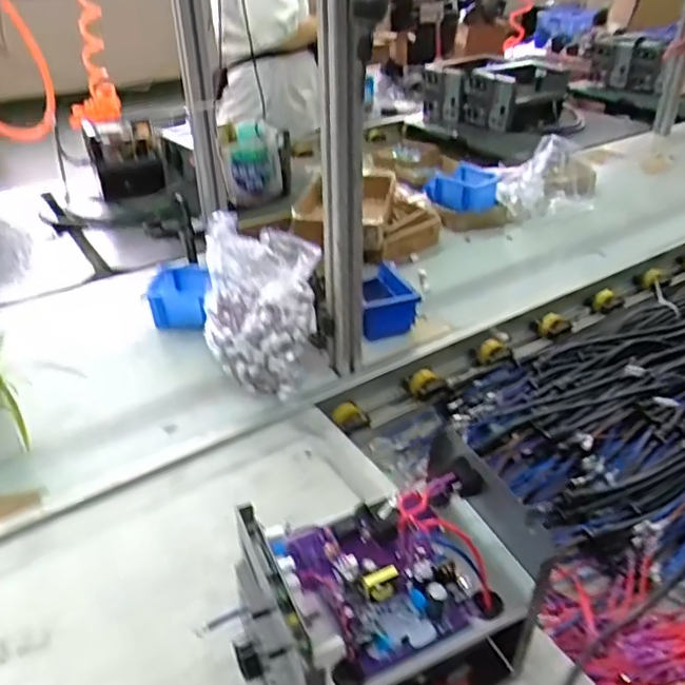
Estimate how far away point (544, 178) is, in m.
1.327
